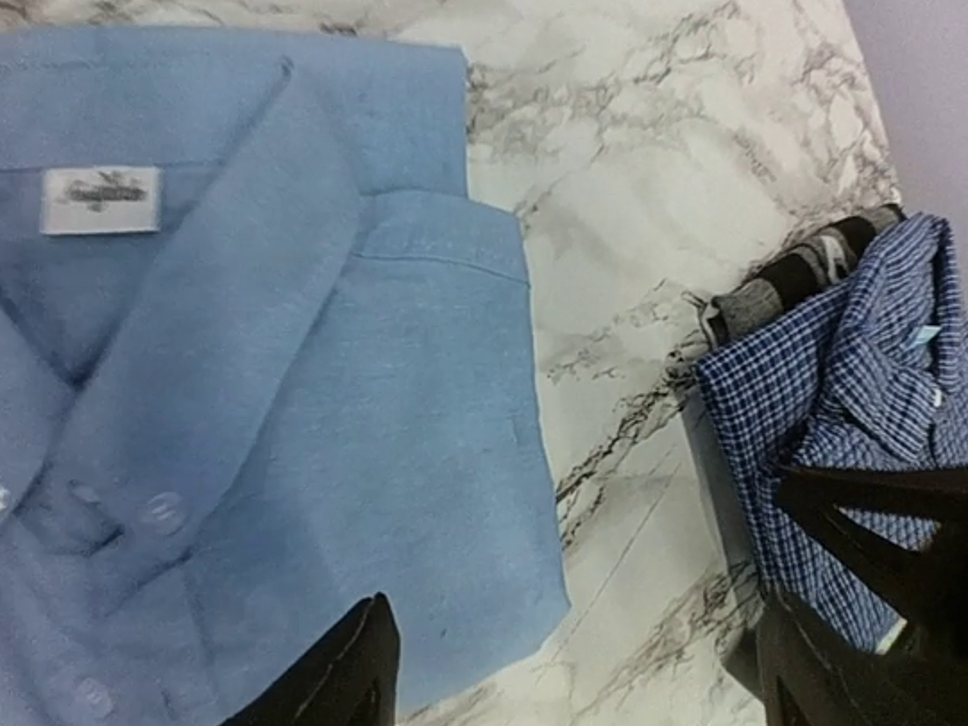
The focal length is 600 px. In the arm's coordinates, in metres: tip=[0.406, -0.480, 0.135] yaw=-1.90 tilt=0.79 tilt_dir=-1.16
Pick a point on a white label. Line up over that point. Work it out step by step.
White label: pixel (115, 199)
Where the gripper would land: (384, 512)
Offset right in the image ≈ -0.081 m
Offset up in the image ≈ 0.089 m
Image right, in the arm's axes = (cos(yaw), sin(yaw)) = (cos(-1.90), sin(-1.90)) = (-0.323, -0.946)
Image up, in the arm's axes = (-sin(yaw), cos(yaw)) = (0.946, -0.323)
Move = offset right × image right + offset up × image up = -0.081 × (-0.323, -0.946) + 0.089 × (0.946, -0.323) = (0.110, 0.048) m
New position = tip + move = (0.406, -0.480) + (0.110, 0.048) = (0.516, -0.432) m
Distance to move = √(0.110² + 0.048²) = 0.120 m
Already lined up (within 0.02 m)? 0.120 ≥ 0.02, so no
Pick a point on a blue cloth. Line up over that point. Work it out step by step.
Blue cloth: pixel (841, 385)
Where the gripper would land: (384, 512)
Offset right in the image ≈ 0.206 m
Offset up in the image ≈ 0.031 m
Image right, in the arm's axes = (cos(yaw), sin(yaw)) = (cos(-1.90), sin(-1.90)) = (-0.323, -0.946)
Image up, in the arm's axes = (-sin(yaw), cos(yaw)) = (0.946, -0.323)
Move = offset right × image right + offset up × image up = 0.206 × (-0.323, -0.946) + 0.031 × (0.946, -0.323) = (-0.037, -0.205) m
New position = tip + move = (0.406, -0.480) + (-0.037, -0.205) = (0.369, -0.685) m
Distance to move = √((-0.037)² + (-0.205)²) = 0.208 m
Already lined up (within 0.02 m)? 0.208 ≥ 0.02, so no
